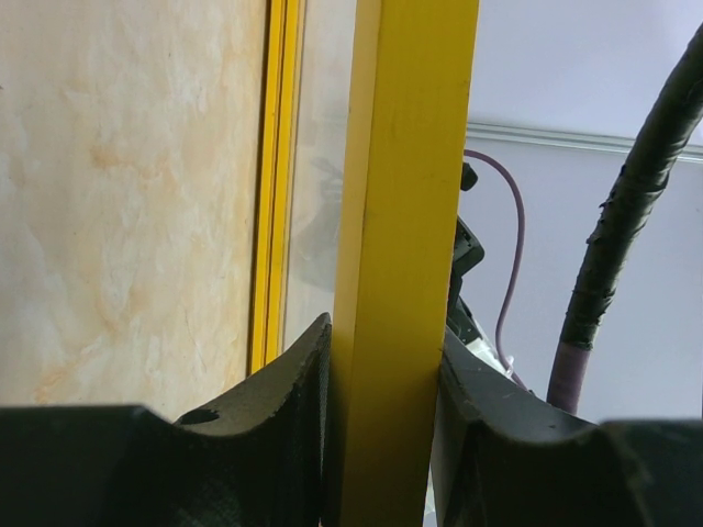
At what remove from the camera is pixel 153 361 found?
21.4cm

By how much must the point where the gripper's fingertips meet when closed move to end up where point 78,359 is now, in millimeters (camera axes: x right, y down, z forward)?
(-95, 11, 6)

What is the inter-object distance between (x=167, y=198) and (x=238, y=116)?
13.0 centimetres

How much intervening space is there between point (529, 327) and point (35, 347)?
1063 mm

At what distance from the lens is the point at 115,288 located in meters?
0.17

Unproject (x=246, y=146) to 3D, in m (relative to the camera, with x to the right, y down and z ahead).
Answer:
(-0.077, -0.087, 0.357)

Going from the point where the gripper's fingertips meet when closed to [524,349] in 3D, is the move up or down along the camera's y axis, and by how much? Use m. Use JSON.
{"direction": "down", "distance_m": 0.178}

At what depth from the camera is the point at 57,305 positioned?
0.14 m

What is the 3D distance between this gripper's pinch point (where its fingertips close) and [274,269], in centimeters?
30.0

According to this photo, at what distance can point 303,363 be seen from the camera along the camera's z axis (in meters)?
0.10

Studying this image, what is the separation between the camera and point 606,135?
3.500 feet

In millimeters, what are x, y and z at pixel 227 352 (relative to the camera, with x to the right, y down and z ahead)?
(-90, 65, 352)

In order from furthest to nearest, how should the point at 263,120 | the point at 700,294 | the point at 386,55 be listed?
the point at 700,294 → the point at 263,120 → the point at 386,55

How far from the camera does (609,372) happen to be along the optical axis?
104.5 cm

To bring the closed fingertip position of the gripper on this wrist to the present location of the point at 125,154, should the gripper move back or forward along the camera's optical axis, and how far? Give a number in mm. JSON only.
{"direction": "forward", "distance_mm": 25}

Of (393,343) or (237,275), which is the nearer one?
(393,343)

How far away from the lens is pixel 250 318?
41.8cm

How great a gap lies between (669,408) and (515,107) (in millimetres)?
771

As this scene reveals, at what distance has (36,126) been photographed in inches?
4.93

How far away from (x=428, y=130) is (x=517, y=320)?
1.06 m

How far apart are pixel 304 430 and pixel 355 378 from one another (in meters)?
0.01

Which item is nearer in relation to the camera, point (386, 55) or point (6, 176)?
point (386, 55)

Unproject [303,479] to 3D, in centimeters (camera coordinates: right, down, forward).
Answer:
(-0.8, 3.8, 8.4)

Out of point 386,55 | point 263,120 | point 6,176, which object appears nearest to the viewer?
point 386,55

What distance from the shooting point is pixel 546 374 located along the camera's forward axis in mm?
1047

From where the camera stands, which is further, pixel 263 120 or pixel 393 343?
pixel 263 120
